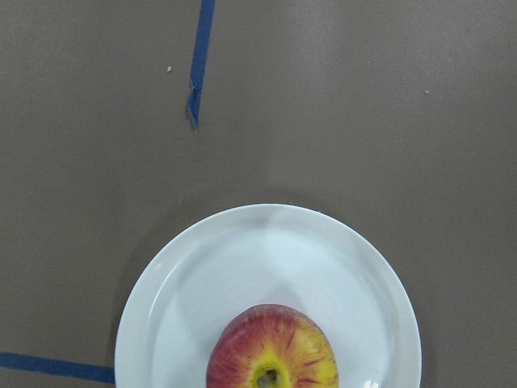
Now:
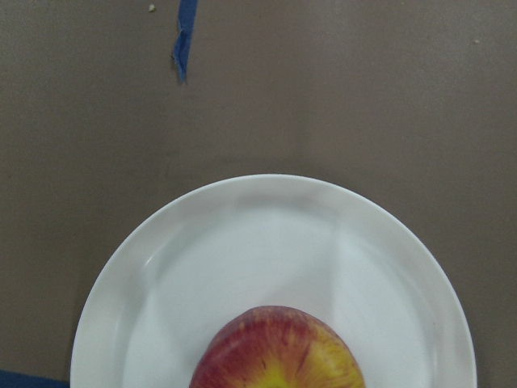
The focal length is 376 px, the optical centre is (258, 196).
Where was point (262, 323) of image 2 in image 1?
[261, 317]
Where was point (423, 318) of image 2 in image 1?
[385, 312]
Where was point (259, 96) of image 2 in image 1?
[255, 139]
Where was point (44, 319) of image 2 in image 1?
[89, 319]
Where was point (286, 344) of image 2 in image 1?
[278, 331]
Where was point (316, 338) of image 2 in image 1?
[299, 326]
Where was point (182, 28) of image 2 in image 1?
[193, 85]
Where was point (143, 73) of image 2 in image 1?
[163, 122]
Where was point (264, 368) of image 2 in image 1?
[262, 348]
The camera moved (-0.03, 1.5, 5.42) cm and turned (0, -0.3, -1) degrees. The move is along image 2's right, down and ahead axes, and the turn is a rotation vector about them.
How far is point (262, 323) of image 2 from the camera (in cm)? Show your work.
Same point in image 1: (261, 317)
Lens distortion: small
Without the rotation = (261, 317) rotated by (0, 0.3, 1) degrees = (261, 317)
Shift in y = 317 − 323 = -6 px, too small to triangulate
Estimated depth ≈ 14.2 cm
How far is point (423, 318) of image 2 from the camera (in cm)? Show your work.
Same point in image 1: (385, 312)
Lens distortion: small
Without the rotation = (385, 312) rotated by (0, 0.3, 1) degrees = (385, 314)
Shift in x = 385 − 423 = -38 px
Pixels from centre = 385 − 258 = 127 px
Depth = (focal length × move right − pixels from centre × move ahead) ÷ shift = (376 × (-0.03) − 127 × 5.42) ÷ (-38) = (-11.28 − 688.34) ÷ (-38) = -699.62 ÷ (-38) = 18.4 cm
